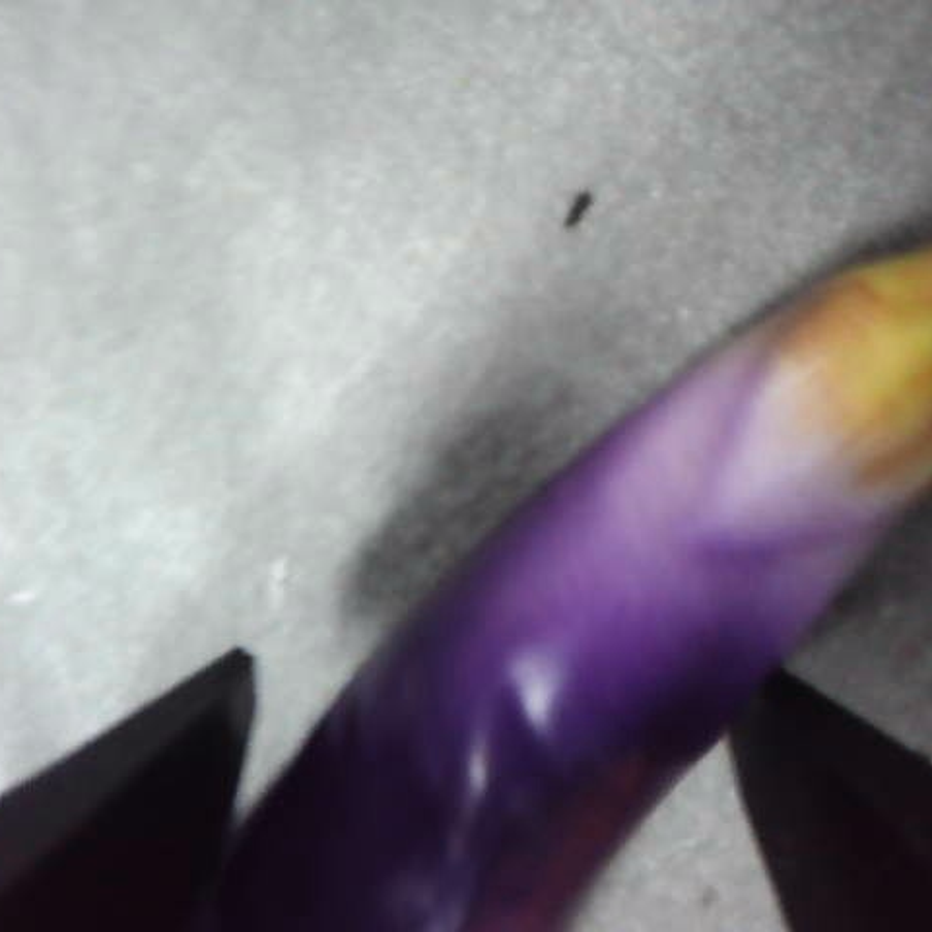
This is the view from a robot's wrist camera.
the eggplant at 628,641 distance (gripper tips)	4.2 centimetres
